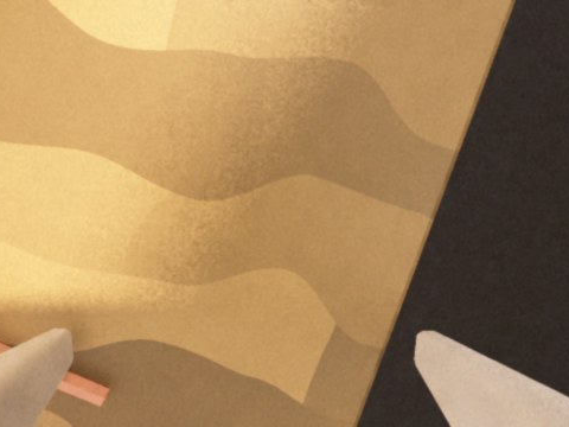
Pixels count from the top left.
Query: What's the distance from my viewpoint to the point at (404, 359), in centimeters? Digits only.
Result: 57.8
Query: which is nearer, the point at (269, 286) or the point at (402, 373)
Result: point at (269, 286)
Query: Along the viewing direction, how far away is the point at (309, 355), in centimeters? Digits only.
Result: 10.8
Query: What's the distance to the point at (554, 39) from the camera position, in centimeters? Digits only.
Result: 46.2
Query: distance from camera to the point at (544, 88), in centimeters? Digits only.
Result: 45.6
